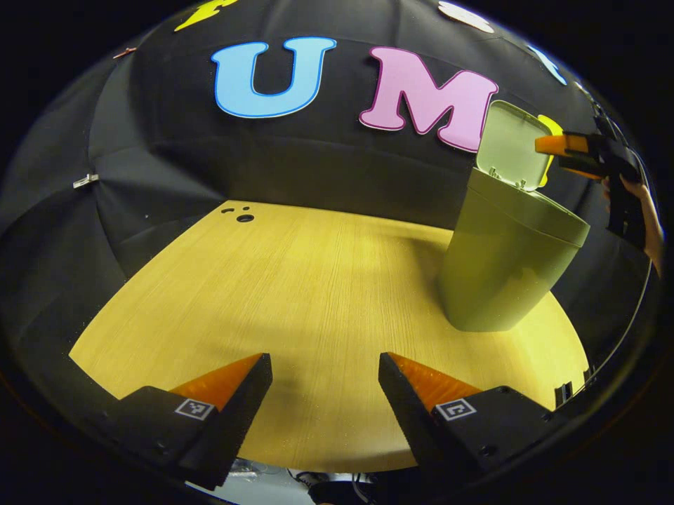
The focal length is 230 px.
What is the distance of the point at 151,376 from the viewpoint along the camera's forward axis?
0.611ft

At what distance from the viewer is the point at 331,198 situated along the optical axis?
0.658 metres

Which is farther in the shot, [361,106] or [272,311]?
[361,106]

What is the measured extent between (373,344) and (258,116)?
2.104ft

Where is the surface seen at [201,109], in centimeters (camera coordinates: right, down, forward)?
(-37.2, -47.1, 42.8)

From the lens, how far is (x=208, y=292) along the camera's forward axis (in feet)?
1.181

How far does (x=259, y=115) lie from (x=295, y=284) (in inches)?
19.53

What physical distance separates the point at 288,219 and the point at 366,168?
0.285 m

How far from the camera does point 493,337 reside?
1.083ft

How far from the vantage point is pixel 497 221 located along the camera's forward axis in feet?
0.814

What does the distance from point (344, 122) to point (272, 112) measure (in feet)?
0.614

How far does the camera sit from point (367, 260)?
20.56 inches

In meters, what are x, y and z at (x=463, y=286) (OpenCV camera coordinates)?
(0.217, 0.064, 0.338)

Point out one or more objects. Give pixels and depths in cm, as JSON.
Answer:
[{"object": "pale olive-green plastic garbage bin", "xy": [505, 266], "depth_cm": 24.0}, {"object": "light wood-grain desktop", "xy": [306, 294], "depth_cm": 40.2}]

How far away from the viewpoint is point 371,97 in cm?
42.5

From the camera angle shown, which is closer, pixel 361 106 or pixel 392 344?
pixel 392 344

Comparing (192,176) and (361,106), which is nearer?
(361,106)

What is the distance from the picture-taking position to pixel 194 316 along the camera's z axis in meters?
0.305
